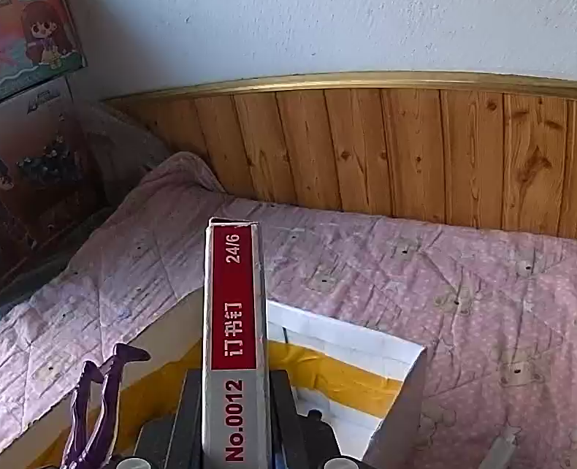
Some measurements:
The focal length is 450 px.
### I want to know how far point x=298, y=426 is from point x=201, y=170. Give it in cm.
81.8cm

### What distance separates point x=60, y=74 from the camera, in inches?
33.4in

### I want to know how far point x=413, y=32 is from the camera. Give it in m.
0.562m

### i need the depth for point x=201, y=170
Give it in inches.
34.3in

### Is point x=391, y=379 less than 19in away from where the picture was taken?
yes

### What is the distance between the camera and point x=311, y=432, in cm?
9.1cm

